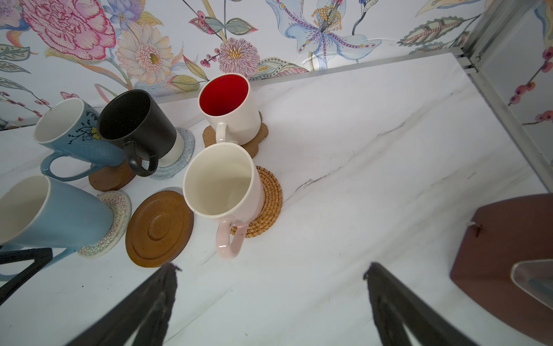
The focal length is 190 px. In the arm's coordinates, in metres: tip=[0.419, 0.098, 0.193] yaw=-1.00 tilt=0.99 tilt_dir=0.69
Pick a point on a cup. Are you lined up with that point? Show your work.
Cup: at (216, 97)
Going straight down, the gripper lands at: (295, 281)
Gap right in the image: about -0.115 m
Gap up in the image: about 0.254 m
Image right, in the arm's axes = (cos(yaw), sin(yaw)) = (cos(-1.00), sin(-1.00)) = (0.540, -0.841)
Image up, in the arm's axes = (-sin(yaw), cos(yaw)) = (0.841, 0.540)
Move = gap right * image right + gap up * image up = -0.115 * (0.540, -0.841) + 0.254 * (0.841, 0.540) = (0.152, 0.234) m
New position = tip + move = (0.419, 0.098) + (0.152, 0.234) = (0.571, 0.332) m
Length of the move = sqrt(0.152^2 + 0.234^2) = 0.279 m
Lined up (within 0.02 m)? 0.279 >= 0.02, so no
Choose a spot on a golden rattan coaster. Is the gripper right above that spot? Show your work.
Golden rattan coaster: at (260, 225)
Going straight down, the gripper lands at: (295, 281)
Gap right in the image: about -0.047 m
Gap up in the image: about 0.067 m
Image right, in the arm's axes = (cos(yaw), sin(yaw)) = (cos(-1.00), sin(-1.00)) = (0.540, -0.841)
Image up, in the arm's axes = (-sin(yaw), cos(yaw)) = (0.841, 0.540)
Move = gap right * image right + gap up * image up = -0.047 * (0.540, -0.841) + 0.067 * (0.841, 0.540) = (0.031, 0.076) m
New position = tip + move = (0.419, 0.098) + (0.031, 0.076) = (0.450, 0.174) m
Length of the move = sqrt(0.031^2 + 0.076^2) = 0.082 m
Lined up (within 0.02 m)? 0.082 >= 0.02, so no
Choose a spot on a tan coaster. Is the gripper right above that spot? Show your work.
Tan coaster: at (252, 146)
Going straight down, the gripper lands at: (295, 281)
Gap right in the image: about -0.064 m
Gap up in the image: about 0.195 m
Image right, in the arm's axes = (cos(yaw), sin(yaw)) = (cos(-1.00), sin(-1.00)) = (0.540, -0.841)
Image up, in the arm's axes = (-sin(yaw), cos(yaw)) = (0.841, 0.540)
Move = gap right * image right + gap up * image up = -0.064 * (0.540, -0.841) + 0.195 * (0.841, 0.540) = (0.129, 0.159) m
New position = tip + move = (0.419, 0.098) + (0.129, 0.159) = (0.548, 0.257) m
Length of the move = sqrt(0.129^2 + 0.159^2) = 0.205 m
Lined up (within 0.02 m)? 0.205 >= 0.02, so no
